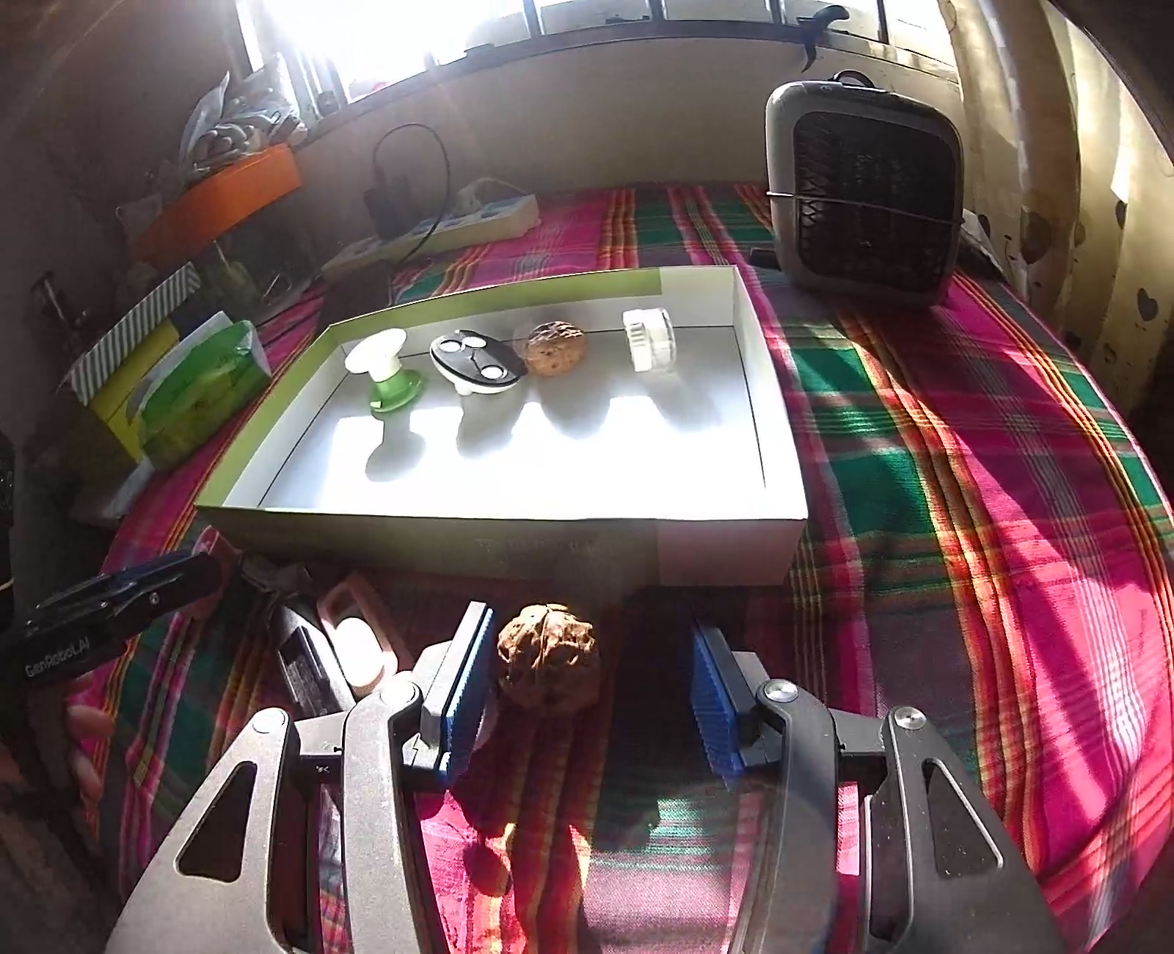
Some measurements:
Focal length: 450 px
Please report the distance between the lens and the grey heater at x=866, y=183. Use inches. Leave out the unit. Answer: 6.3
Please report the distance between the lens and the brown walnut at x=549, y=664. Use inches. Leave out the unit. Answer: 4.0
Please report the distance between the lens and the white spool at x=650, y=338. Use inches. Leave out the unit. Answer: 7.2
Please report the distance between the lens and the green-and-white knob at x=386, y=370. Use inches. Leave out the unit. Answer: 8.2
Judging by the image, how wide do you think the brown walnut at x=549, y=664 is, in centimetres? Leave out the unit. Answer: 2.4
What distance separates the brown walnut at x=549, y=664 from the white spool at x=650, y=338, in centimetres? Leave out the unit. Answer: 13.8
